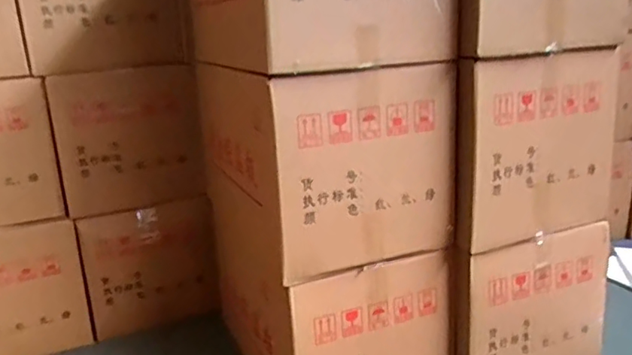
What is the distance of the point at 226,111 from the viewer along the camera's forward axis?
4.188 feet

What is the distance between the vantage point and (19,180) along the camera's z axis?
59.85 inches

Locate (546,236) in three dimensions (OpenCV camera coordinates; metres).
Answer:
(0.522, 0.134, 1.282)

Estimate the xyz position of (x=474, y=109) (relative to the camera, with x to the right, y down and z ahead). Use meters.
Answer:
(0.318, -0.137, 1.136)

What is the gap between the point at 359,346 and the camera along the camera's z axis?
1206 mm

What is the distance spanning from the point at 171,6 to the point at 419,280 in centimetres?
98.5

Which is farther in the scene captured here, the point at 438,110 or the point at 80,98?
the point at 80,98

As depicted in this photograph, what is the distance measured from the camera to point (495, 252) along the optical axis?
1221 mm

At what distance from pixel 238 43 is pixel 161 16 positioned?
0.53 m

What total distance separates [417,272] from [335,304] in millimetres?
196

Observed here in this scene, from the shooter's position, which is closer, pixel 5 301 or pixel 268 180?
pixel 268 180

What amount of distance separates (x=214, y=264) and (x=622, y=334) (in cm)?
112.2

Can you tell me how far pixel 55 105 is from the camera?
1.49 metres

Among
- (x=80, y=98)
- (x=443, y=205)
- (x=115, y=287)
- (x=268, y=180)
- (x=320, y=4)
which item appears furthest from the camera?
(x=115, y=287)

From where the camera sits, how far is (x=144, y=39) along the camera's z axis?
5.085 feet

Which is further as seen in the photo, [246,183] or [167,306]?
[167,306]

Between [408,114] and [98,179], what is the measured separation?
3.057 ft

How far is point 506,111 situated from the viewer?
113.5 cm

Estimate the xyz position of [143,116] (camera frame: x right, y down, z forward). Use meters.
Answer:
(-0.470, -0.165, 1.542)

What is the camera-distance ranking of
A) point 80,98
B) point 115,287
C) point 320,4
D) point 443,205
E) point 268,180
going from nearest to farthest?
point 320,4 < point 268,180 < point 443,205 < point 80,98 < point 115,287

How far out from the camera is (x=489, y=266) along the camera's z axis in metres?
1.23

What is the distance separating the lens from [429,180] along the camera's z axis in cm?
117.7

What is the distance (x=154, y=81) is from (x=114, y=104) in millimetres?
127
